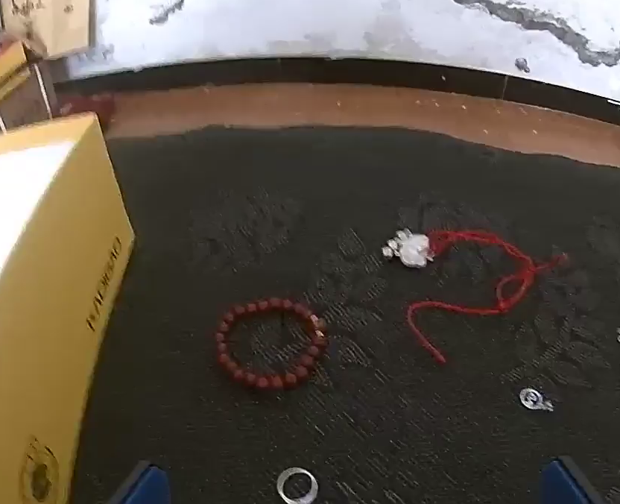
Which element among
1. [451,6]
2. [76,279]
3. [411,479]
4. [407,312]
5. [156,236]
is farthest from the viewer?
[451,6]

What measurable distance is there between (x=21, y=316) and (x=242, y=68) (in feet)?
4.879

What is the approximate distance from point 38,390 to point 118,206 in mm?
148

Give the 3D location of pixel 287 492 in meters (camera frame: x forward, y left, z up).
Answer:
(0.203, 0.013, -0.117)

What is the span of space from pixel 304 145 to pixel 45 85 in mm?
1306

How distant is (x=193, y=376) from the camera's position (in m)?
0.252

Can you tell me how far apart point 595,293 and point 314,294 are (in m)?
0.209

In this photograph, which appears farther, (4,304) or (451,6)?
(451,6)

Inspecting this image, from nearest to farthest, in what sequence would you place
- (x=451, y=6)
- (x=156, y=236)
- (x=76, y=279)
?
(x=76, y=279) < (x=156, y=236) < (x=451, y=6)

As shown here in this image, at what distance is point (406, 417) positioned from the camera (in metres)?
0.231

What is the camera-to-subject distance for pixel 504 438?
21.9 centimetres

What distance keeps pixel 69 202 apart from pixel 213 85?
4.772ft

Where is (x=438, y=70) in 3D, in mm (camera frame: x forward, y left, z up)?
(1463, -426, 645)

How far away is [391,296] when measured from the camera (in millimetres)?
292

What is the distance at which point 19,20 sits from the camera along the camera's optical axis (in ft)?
3.848

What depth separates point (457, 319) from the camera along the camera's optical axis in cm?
27.8

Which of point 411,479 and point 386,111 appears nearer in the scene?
point 411,479

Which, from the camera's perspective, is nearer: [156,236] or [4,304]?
[4,304]

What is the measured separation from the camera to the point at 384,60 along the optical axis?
146.2cm

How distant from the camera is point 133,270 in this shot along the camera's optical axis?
1.028 ft

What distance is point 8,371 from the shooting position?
0.165 meters

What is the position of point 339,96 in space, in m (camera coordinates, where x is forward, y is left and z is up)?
(1.473, -0.089, 0.524)

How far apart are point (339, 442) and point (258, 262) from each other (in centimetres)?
14.0
